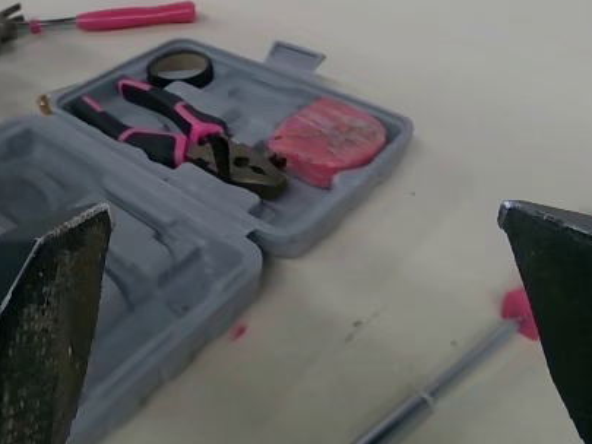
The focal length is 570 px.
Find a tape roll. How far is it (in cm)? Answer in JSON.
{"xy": [179, 66], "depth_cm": 40.1}
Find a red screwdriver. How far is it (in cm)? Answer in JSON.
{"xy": [181, 12], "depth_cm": 48.0}
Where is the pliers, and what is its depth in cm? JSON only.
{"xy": [203, 143], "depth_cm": 31.4}
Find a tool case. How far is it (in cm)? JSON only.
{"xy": [190, 237], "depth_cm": 26.3}
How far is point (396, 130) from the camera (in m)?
0.315
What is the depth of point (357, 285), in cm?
25.7
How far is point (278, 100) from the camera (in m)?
0.360
